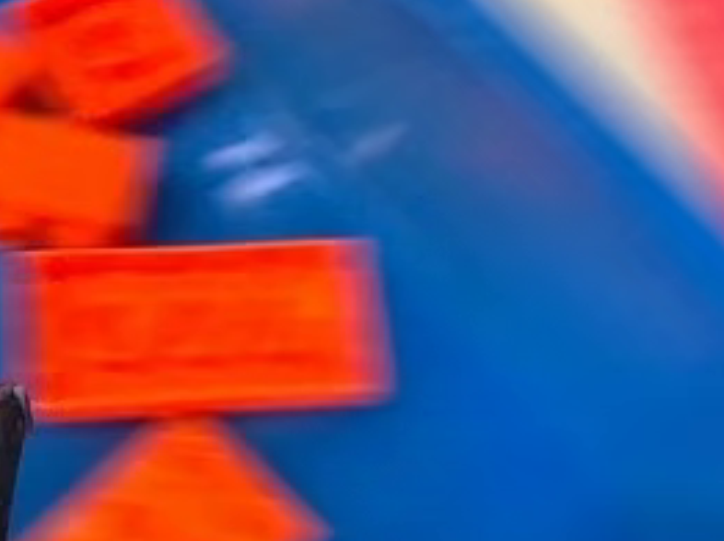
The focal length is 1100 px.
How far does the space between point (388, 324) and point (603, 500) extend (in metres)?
0.050

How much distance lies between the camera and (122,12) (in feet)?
0.713

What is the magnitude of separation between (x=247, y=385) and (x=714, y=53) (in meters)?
0.138

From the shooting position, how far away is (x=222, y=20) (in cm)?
22.8

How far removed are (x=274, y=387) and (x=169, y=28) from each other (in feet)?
0.254

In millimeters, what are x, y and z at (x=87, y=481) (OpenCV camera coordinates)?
(-46, 36, 180)

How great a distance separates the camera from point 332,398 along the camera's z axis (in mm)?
195

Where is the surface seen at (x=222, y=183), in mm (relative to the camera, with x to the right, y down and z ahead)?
(-27, -17, 212)

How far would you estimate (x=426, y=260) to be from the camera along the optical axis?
0.693 ft

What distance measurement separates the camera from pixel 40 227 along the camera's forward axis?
0.193 meters

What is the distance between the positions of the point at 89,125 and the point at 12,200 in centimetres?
2.5

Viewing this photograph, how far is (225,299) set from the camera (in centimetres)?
19.6

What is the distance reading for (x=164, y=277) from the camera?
0.195 meters

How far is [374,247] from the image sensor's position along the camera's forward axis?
211 millimetres

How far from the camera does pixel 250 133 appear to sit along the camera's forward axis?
217 mm

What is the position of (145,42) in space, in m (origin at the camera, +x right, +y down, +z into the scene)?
(-0.043, -0.045, 0.216)
